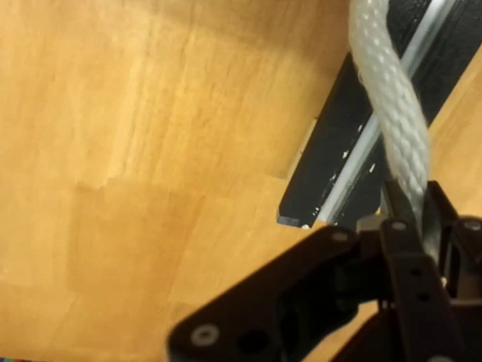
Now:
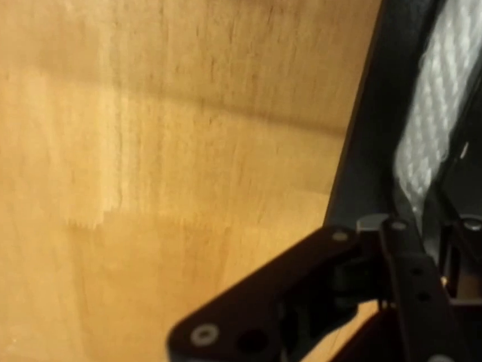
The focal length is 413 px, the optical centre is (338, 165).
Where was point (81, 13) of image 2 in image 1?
[123, 43]
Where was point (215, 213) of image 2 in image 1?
[195, 185]
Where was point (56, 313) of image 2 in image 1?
[48, 250]
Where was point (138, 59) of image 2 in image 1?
[159, 77]
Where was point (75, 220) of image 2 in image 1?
[83, 181]
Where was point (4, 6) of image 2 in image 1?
[64, 31]
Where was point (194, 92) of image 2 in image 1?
[196, 103]
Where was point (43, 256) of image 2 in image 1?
[49, 206]
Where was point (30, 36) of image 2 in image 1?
[80, 53]
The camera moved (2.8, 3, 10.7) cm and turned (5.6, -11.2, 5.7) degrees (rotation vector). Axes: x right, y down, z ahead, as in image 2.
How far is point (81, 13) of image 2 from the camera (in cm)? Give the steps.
Same point in image 1: (123, 43)
Lens distortion: small
Corrected for the turn = (123, 43) rotated by (-5.6, 11.2, -5.7) degrees = (213, 109)
Parallax in x = 213 − 81 = 132 px
Pixels from centre = 213 − 338 = -125 px
Depth = (focal length × move right − pixels from centre × move ahead) ÷ parallax = (413 × 2.8 − (-125) × 10.7) ÷ 132 = (1156.4 − (-1337.5)) ÷ 132 = 2493.9 ÷ 132 = 18.9 cm
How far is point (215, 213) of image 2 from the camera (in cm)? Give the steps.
Same point in image 1: (195, 185)
Lens distortion: small
Corrected for the turn = (195, 185) rotated by (-5.6, 11.2, -5.7) degrees = (284, 234)
Parallax in x = 284 − 215 = 69 px
Pixels from centre = 284 − 338 = -54 px
Depth = (focal length × move right − pixels from centre × move ahead) ÷ parallax = (413 × 2.8 − (-54) × 10.7) ÷ 69 = (1156.4 − (-577.8)) ÷ 69 = 1734.2 ÷ 69 = 25.1 cm
